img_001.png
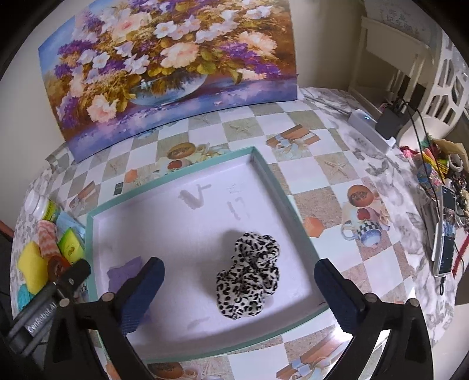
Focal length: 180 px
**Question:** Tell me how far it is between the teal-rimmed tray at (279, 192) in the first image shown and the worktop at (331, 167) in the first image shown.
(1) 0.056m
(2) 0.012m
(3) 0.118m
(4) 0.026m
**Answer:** (3) 0.118m

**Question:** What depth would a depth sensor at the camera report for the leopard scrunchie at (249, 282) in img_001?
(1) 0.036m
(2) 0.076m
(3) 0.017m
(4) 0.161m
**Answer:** (4) 0.161m

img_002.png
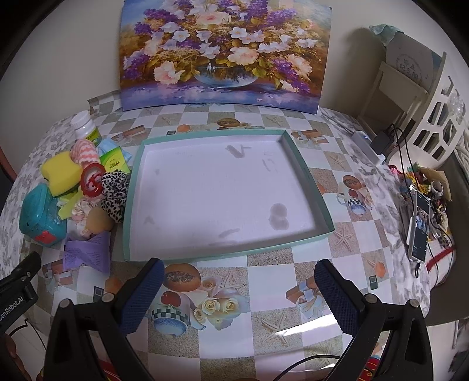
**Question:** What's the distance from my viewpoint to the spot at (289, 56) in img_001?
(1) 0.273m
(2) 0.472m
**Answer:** (1) 0.273m

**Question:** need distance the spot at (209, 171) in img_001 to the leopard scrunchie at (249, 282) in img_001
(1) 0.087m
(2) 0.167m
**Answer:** (2) 0.167m

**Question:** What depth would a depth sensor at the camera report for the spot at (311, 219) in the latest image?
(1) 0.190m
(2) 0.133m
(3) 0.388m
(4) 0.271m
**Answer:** (4) 0.271m

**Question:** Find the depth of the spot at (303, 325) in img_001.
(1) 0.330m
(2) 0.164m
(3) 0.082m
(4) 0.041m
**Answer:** (2) 0.164m

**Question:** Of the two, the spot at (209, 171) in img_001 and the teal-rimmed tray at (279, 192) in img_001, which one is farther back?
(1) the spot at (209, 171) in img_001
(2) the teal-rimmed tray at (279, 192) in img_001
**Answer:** (1) the spot at (209, 171) in img_001

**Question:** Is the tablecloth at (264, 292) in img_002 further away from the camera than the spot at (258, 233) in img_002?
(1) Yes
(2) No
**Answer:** (2) No

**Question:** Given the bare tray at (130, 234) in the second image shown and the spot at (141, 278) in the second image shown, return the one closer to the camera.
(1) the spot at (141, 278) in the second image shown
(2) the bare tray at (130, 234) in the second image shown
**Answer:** (1) the spot at (141, 278) in the second image shown

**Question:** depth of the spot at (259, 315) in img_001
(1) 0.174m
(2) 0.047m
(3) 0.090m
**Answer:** (1) 0.174m

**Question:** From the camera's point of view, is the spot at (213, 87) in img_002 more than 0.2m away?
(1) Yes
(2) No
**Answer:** (1) Yes

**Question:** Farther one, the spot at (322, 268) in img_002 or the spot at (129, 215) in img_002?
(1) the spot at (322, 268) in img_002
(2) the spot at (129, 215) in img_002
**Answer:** (2) the spot at (129, 215) in img_002

